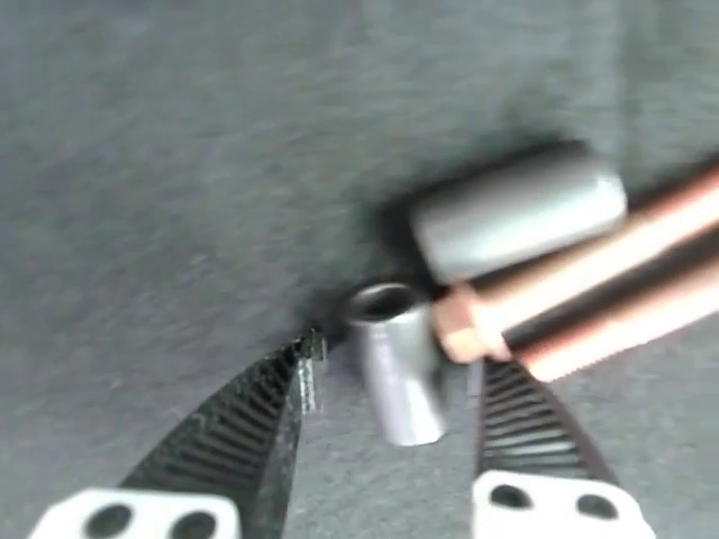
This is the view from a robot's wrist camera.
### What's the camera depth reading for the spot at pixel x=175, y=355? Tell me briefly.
That's 0.121 m.

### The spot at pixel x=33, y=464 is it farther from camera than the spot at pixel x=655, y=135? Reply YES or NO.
YES

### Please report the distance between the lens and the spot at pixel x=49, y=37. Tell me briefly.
0.088 m.

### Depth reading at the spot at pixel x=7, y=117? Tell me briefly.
It's 0.094 m away.

